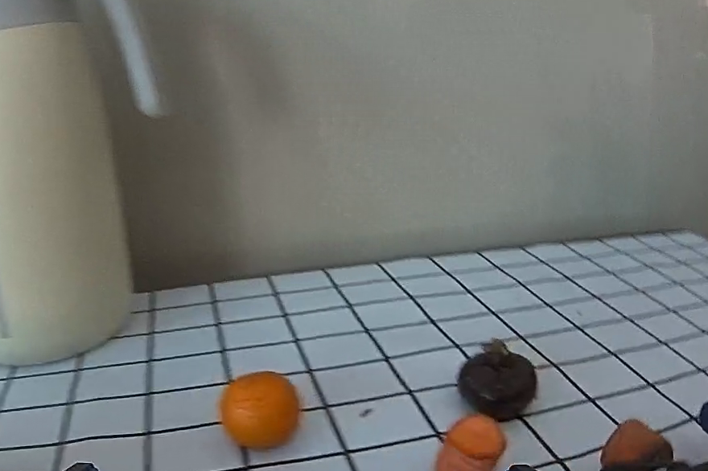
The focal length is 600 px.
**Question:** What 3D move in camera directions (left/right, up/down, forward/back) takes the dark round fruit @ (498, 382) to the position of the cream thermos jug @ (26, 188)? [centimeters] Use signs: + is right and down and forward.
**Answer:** [-26.6, -11.2, 3.8]

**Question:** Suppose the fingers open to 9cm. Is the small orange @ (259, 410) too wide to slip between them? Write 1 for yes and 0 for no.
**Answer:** 0

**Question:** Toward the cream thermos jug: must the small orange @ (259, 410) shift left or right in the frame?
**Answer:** left

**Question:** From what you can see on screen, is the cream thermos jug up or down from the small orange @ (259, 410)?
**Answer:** up

